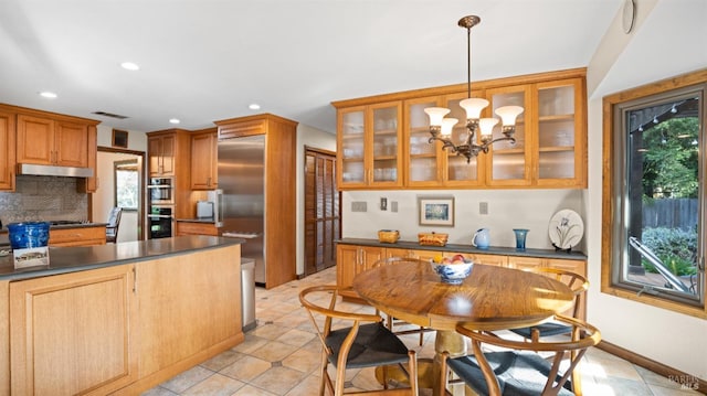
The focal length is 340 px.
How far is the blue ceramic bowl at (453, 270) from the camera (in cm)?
207.8
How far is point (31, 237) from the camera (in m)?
1.863
